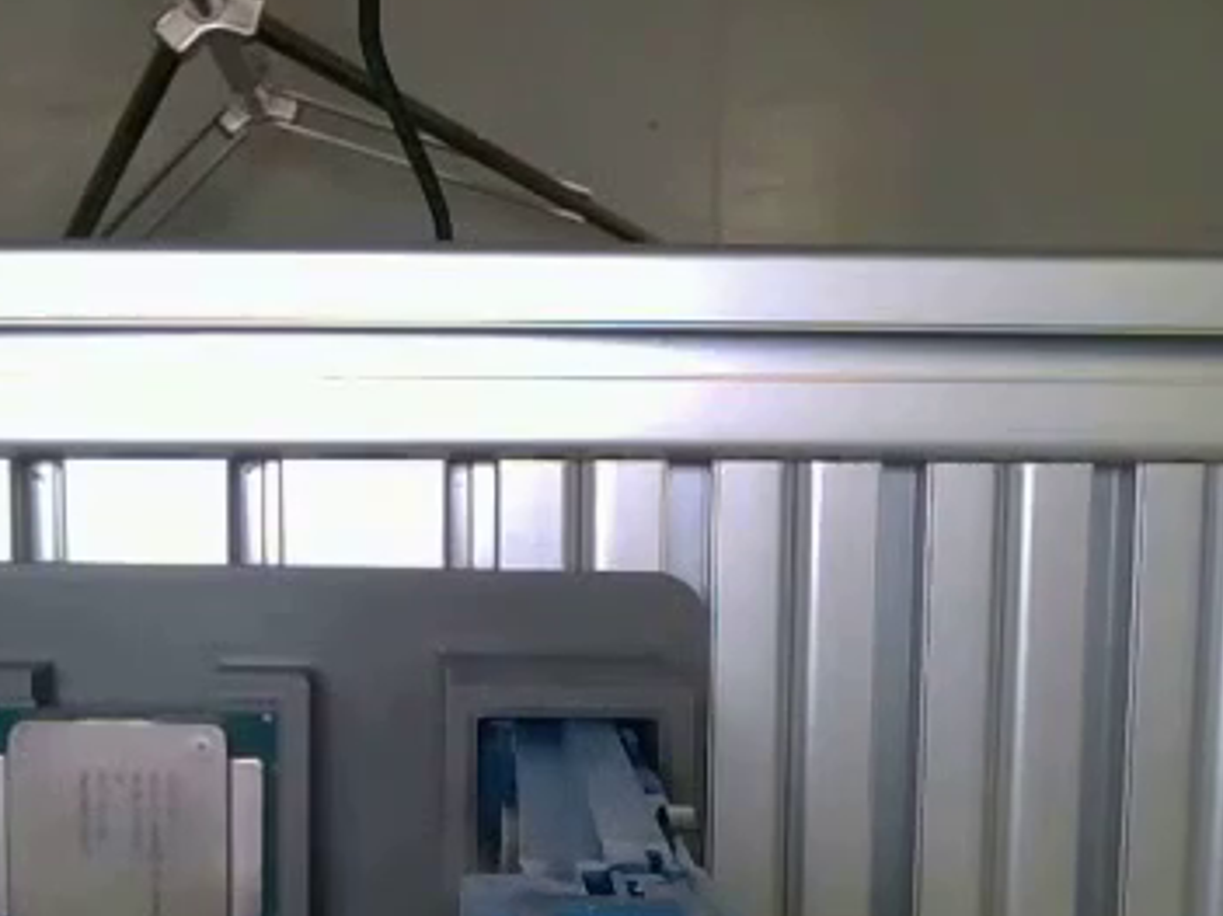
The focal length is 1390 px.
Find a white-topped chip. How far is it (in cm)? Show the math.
Position in the image: (116, 802)
Opposite edges: (8, 841), (228, 841)
Span in the image = 228 - 8 = 220 px
Real span ≈ 3.7 cm
Depth = focal length · real span / span in the image = 1390 · 3.7 / 220 = 23.4 cm
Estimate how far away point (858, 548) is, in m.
0.262
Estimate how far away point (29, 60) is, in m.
1.024
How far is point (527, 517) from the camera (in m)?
0.259
